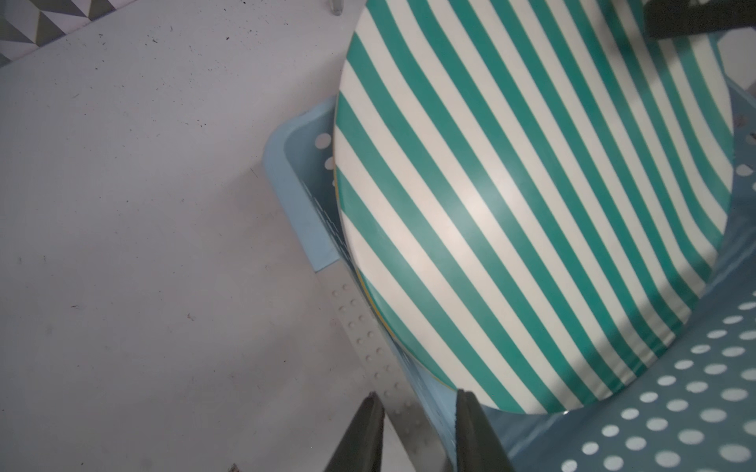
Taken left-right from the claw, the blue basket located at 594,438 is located 10.8 cm to the right.
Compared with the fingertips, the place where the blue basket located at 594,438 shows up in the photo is lower.
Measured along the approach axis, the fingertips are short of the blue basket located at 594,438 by 2.2 cm.
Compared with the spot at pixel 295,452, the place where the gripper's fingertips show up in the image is higher.
